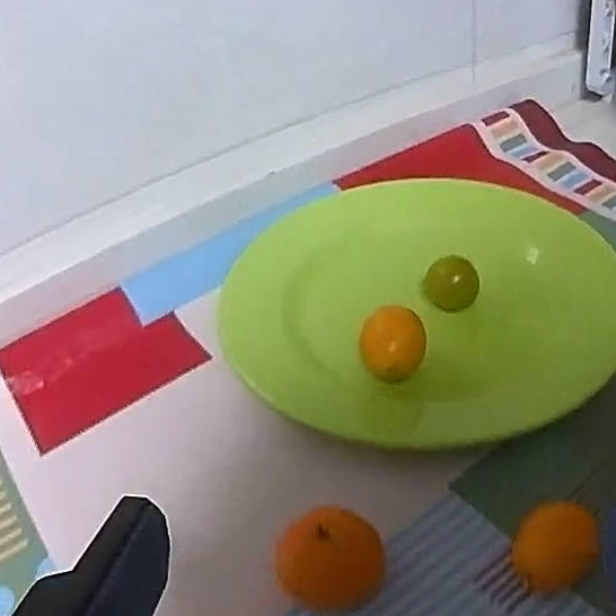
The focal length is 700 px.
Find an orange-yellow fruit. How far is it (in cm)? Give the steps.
Pixel: (327, 555)
Opposite edges: (274, 559), (384, 559)
Span in the image = 384 − 274 = 110 px
Physical span ≈ 3.9 cm
Depth = focal length × physical span / span in the image = 700 × 3.9 / 110 = 24.8 cm
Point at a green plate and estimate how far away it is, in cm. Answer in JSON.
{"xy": [547, 331], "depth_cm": 34.8}
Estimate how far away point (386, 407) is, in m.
0.309
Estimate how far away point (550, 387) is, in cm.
30.8
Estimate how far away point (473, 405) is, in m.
0.307
